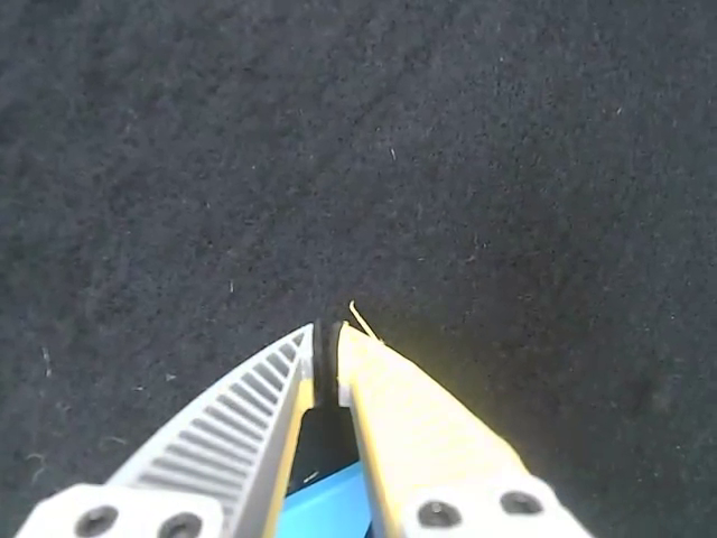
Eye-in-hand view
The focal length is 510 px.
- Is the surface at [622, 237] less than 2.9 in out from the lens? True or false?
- false
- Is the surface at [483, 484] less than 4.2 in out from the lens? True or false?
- true
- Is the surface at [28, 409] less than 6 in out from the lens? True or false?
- true
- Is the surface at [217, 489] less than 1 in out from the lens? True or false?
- false
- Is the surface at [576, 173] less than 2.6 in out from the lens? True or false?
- false
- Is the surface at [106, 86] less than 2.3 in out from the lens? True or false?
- false
